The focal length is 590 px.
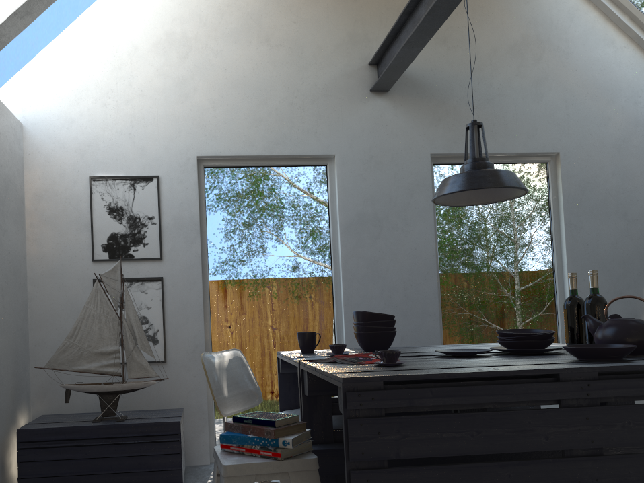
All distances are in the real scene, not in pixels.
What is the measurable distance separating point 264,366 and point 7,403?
66.2 inches

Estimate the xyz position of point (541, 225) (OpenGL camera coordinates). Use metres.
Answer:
(1.62, 0.11, -4.62)

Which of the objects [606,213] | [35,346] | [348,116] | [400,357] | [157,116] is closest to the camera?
[400,357]

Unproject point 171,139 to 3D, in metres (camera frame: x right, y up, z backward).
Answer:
(-1.03, 0.71, -4.08)

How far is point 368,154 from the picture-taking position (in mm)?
4346

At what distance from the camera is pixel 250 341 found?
408 centimetres

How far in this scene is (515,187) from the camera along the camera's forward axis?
2748 mm

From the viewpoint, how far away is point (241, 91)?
422 cm

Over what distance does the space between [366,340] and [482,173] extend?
0.96 meters

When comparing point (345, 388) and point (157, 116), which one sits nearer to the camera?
point (345, 388)

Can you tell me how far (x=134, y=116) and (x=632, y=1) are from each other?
370 centimetres

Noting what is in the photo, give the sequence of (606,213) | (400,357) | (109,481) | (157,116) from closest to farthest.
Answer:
(400,357), (109,481), (157,116), (606,213)

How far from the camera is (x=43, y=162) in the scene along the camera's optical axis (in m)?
3.88

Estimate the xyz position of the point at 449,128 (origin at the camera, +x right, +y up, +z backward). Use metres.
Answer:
(0.92, 0.81, -4.50)

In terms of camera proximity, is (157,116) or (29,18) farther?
(157,116)

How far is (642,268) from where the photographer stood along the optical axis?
15.3ft

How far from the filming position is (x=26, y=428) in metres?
3.05

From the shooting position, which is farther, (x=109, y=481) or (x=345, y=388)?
(x=109, y=481)

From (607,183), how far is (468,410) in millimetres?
2791

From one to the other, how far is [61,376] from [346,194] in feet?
7.70

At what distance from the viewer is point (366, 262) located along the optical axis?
13.9ft

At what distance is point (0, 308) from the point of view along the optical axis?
3196mm

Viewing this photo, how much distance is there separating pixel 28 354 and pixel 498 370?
10.1 ft
